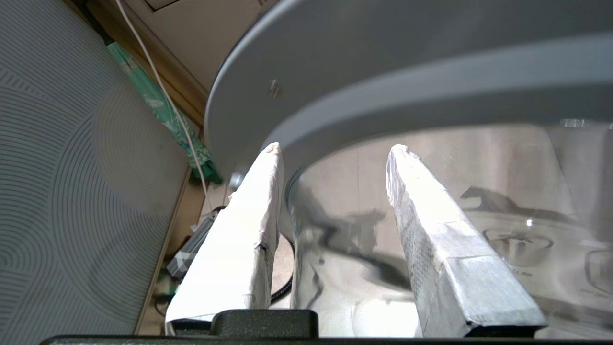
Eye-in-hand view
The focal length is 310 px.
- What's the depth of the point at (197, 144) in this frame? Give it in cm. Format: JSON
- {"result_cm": 123.6}
